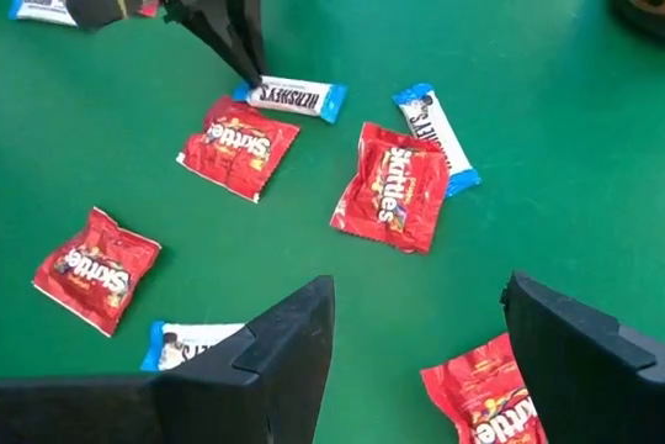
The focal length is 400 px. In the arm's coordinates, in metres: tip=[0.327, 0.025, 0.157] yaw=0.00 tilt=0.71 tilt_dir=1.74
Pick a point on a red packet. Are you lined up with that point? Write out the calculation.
Red packet: pixel (88, 276)
Going straight down, the gripper lands at: (436, 332)
Offset right in the image ~ -0.251 m
Offset up in the image ~ 0.038 m
Image right, in the arm's axes = (cos(yaw), sin(yaw)) = (cos(0.00), sin(0.00)) = (1.000, 0.000)
Image up, in the arm's axes = (-sin(yaw), cos(yaw)) = (0.000, 1.000)
Move = offset right * image right + offset up * image up = -0.251 * (1.000, 0.000) + 0.038 * (0.000, 1.000) = (-0.251, 0.038) m
Goal = tip + move = (0.327, 0.025) + (-0.251, 0.038) = (0.076, 0.063) m
Distance to move = sqrt((-0.251)**2 + 0.038**2) = 0.254 m
Lined up (within 0.02 m)? 0.254 >= 0.02, so no
